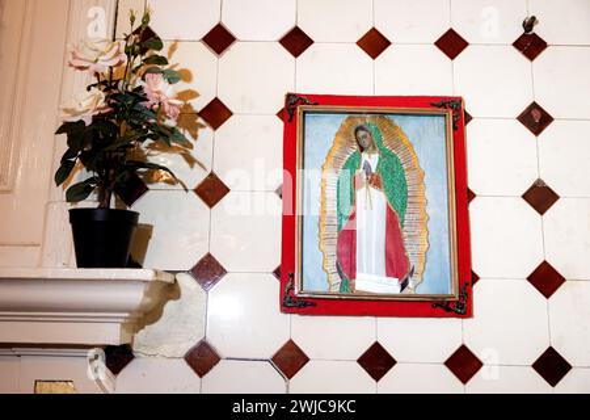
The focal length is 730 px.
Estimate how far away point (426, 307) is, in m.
1.418
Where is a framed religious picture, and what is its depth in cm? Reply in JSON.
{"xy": [375, 206], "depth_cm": 145.0}
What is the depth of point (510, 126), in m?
1.498
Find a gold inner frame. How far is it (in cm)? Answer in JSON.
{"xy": [450, 202], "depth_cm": 145.2}
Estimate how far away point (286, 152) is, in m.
1.477
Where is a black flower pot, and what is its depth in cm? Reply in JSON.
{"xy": [102, 236], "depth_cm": 130.7}
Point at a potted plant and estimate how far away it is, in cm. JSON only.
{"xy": [116, 137], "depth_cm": 135.7}
